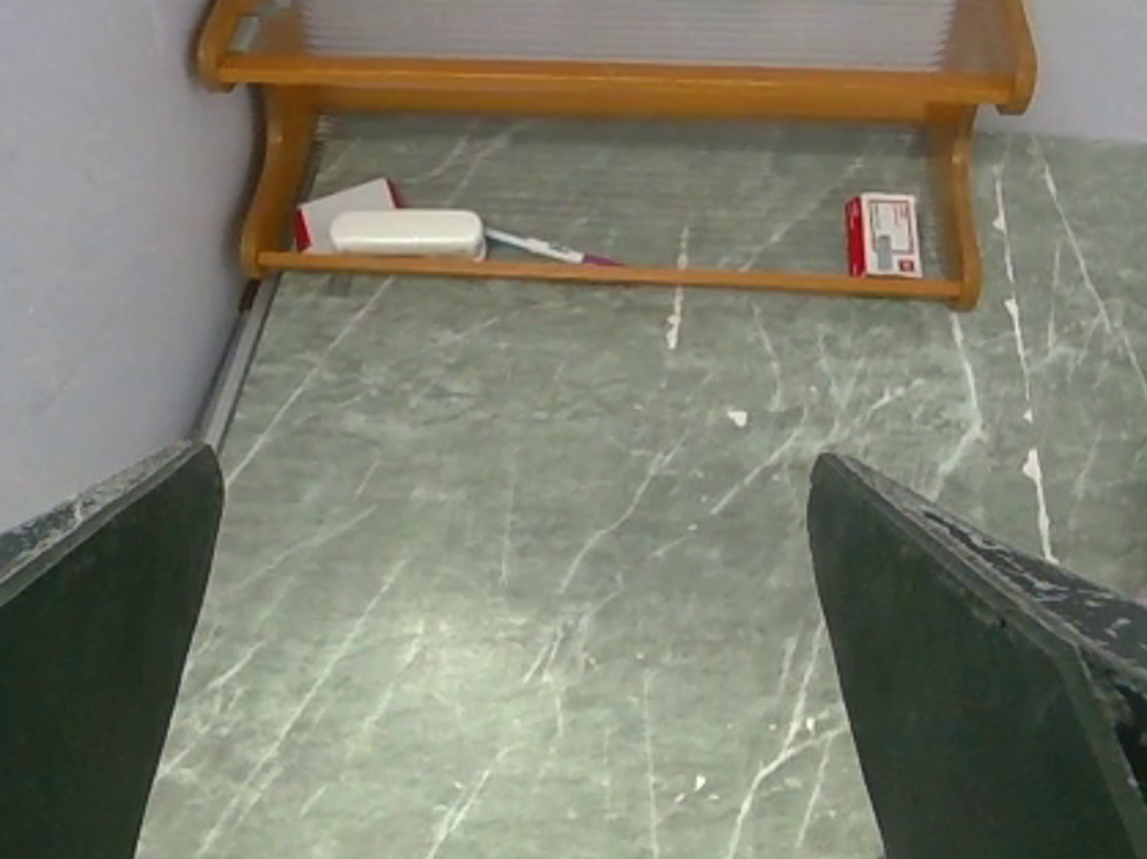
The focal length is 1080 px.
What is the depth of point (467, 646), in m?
0.607
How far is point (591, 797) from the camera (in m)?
0.559
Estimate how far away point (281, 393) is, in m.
0.710
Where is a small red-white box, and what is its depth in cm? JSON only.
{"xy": [879, 220], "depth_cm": 73.0}
